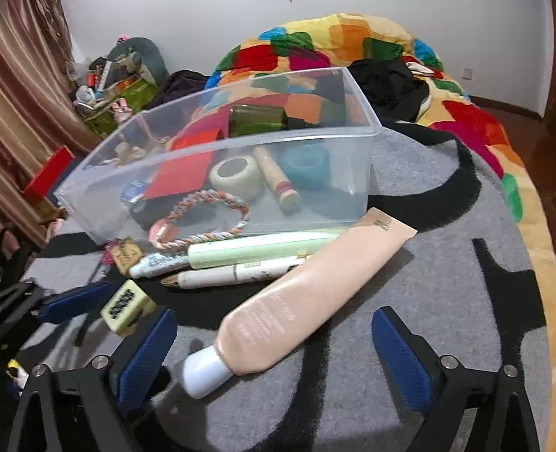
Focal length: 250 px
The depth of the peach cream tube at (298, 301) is 115 millimetres.
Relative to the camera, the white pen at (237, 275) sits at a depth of 138 millimetres.
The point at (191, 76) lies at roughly 907 millimetres from the camera.
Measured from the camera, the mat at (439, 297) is 114 millimetres away.
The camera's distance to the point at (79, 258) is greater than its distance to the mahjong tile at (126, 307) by 77 millimetres.
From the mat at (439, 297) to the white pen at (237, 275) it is 117 millimetres.
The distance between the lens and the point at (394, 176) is 186 millimetres.
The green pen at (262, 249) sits 143 millimetres from the camera.
